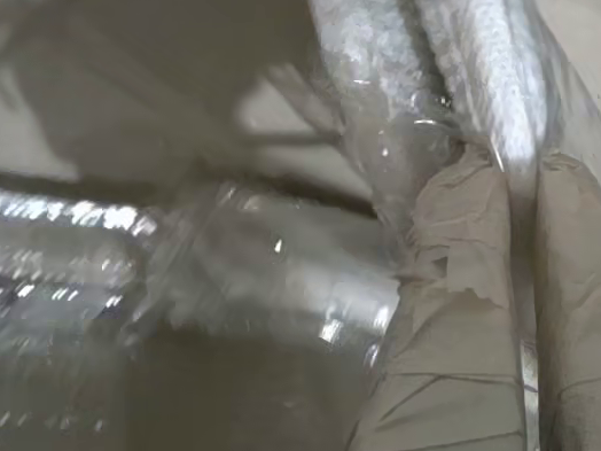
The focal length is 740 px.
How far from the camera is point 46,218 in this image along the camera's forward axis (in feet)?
1.225

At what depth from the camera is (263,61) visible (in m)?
0.350

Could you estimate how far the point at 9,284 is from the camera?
35.6 centimetres

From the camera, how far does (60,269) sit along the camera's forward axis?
0.366 metres

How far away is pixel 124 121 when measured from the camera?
36.3 centimetres

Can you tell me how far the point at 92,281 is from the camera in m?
0.369

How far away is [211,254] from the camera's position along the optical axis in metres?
0.369

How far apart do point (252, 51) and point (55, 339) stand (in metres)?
0.156

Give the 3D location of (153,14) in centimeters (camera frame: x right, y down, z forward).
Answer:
(-6.1, -9.2, 33.9)

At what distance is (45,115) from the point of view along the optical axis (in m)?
0.361

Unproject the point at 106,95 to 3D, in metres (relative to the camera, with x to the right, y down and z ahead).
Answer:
(-0.085, -0.059, 0.357)

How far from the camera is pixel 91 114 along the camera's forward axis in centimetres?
36.1

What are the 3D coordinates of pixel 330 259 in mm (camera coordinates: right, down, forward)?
(16, 16, 353)
